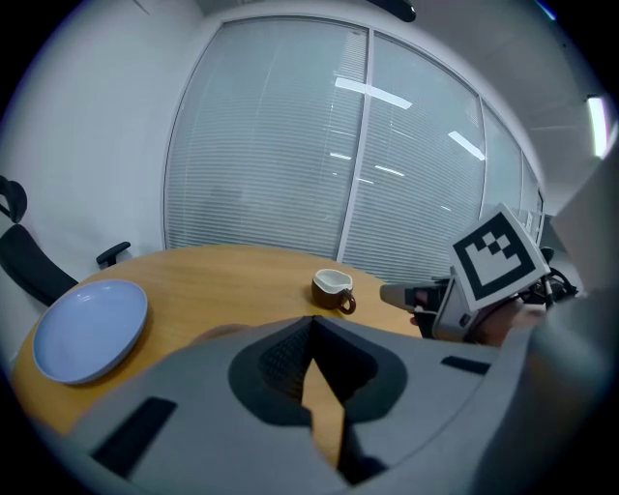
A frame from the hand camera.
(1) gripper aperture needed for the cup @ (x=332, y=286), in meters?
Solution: Approximately 0.092 meters.
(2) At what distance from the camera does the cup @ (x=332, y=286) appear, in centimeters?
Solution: Approximately 30.5 centimeters.
